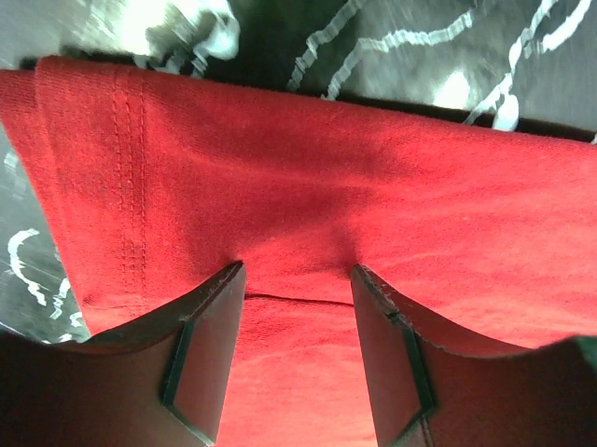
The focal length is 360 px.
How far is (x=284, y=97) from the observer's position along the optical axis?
0.107 m

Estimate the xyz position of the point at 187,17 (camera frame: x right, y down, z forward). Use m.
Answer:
(-0.030, -0.056, 0.095)

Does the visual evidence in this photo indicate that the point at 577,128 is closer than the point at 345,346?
Yes

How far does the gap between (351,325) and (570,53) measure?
0.132 m

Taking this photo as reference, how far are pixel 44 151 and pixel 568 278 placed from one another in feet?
0.704

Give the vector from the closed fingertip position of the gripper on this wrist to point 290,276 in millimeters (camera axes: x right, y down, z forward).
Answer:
(-2, 1, 0)

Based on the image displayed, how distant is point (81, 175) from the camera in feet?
0.367

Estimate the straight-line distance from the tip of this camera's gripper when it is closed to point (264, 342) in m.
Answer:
0.045

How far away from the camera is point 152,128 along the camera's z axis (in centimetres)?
10.6

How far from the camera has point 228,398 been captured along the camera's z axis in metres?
0.202

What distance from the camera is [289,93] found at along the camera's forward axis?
0.354ft

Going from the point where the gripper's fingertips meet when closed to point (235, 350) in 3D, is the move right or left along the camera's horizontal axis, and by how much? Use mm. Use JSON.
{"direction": "left", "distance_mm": 29}

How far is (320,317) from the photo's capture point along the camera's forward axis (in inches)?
6.53

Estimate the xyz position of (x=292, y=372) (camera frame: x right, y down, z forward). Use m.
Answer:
(-0.004, 0.078, 0.194)

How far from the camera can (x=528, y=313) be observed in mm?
178

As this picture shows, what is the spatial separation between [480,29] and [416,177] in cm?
4.7

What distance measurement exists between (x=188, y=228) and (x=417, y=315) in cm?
8.2

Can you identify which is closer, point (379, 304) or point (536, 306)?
point (379, 304)

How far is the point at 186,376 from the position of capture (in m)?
0.083

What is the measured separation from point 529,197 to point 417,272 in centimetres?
5.1

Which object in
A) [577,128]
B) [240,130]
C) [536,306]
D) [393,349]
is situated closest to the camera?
[393,349]

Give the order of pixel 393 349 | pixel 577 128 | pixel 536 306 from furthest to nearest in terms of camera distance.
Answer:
pixel 536 306, pixel 577 128, pixel 393 349

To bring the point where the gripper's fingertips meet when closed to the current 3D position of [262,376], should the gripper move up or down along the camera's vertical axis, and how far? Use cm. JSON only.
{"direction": "down", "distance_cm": 6.1}

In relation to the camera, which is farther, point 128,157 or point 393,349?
point 128,157

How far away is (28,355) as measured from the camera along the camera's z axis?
39 millimetres

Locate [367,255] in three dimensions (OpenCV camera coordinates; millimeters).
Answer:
(27, 12, 146)

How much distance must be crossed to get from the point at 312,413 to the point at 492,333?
0.116 meters
